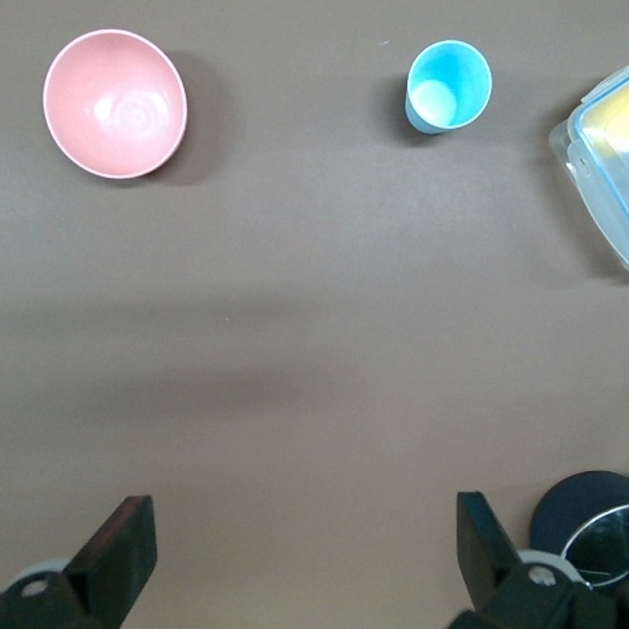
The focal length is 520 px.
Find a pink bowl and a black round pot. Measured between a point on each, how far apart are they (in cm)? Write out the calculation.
Pink bowl: at (114, 104), depth ≈ 51.7 cm
Black round pot: at (604, 516), depth ≈ 52.8 cm
Offset in the image plane ≈ 65.7 cm
Depth offset = 52.8 − 51.7 = 1.1 cm
Distance = √(offset in the image plane² + depth offset²) = √(65.7² + 1.1²) = 65.7 cm
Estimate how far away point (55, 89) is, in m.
0.48
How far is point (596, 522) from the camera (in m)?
0.53
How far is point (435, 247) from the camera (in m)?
0.56
